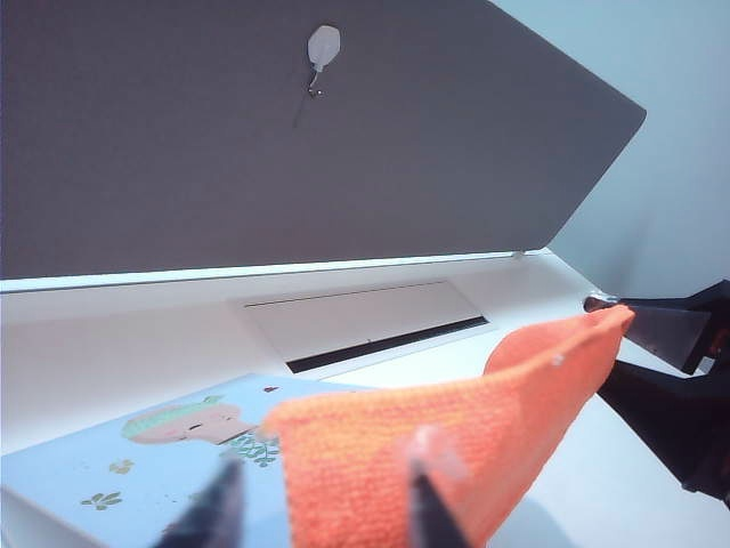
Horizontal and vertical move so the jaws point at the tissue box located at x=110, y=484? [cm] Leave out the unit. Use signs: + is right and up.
[-11.7, -12.6]
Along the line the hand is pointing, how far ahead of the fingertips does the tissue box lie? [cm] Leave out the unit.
10.1
